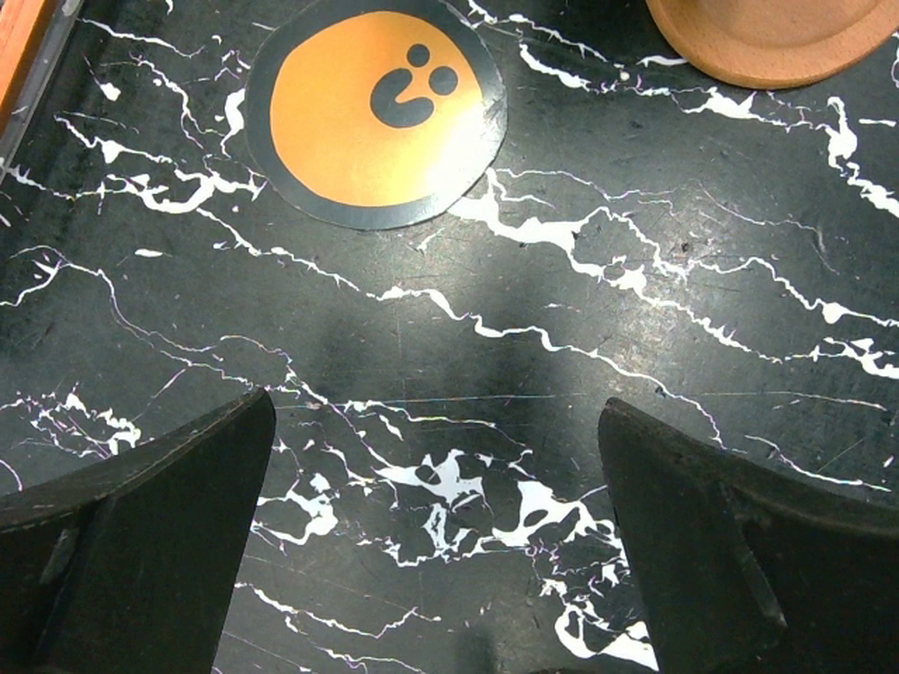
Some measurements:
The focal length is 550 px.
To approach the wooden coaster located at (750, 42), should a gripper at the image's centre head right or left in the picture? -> right
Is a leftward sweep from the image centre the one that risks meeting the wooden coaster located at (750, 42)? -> no
